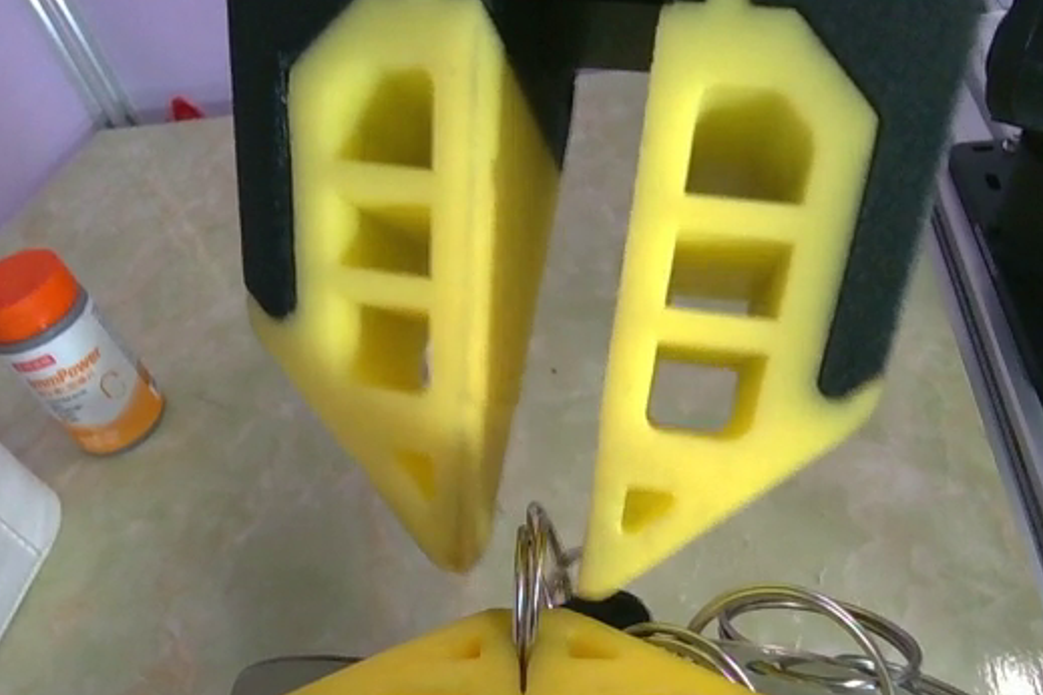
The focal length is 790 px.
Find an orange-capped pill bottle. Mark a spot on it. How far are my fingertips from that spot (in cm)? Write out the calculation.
Where the fingertips would meet: pixel (523, 601), depth: about 9.5 cm
Orange-capped pill bottle: pixel (25, 304), depth: about 37.0 cm
Ahead = object depth - fingertip depth = 37.0 - 9.5 = 27.5 cm
Right of the fingertips: about -23.2 cm
Down from the fingertips: about -5.4 cm
Distance = sqrt(ahead^2 + right^2 + down^2) = sqrt(27.5^2 + (-23.2)^2 + (-5.4)^2) = 36.4 cm
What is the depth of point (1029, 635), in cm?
27.9
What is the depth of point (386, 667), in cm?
7.6
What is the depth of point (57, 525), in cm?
40.3
